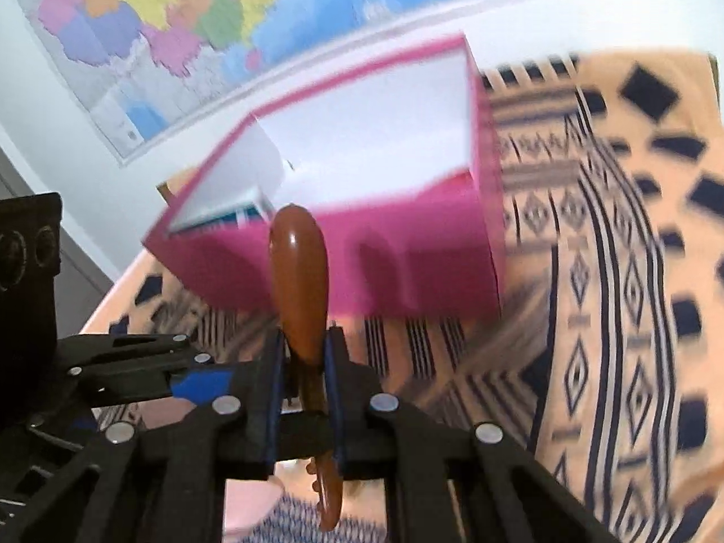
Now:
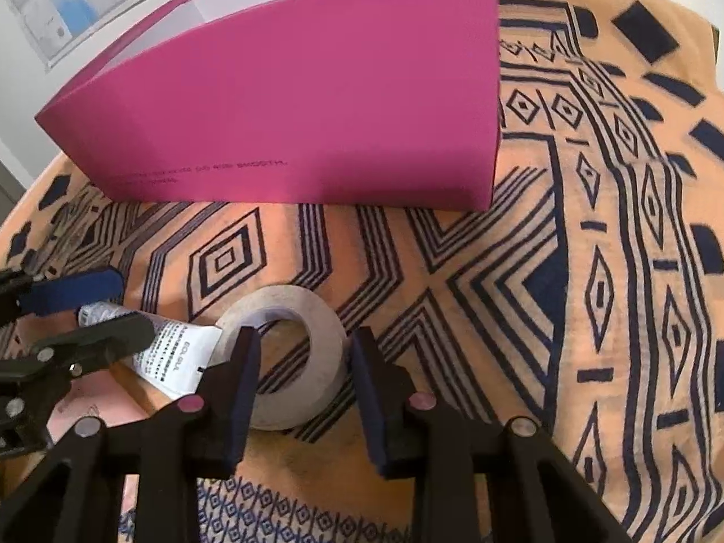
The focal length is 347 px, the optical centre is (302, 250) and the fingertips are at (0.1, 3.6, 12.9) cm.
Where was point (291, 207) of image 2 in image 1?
[358, 322]
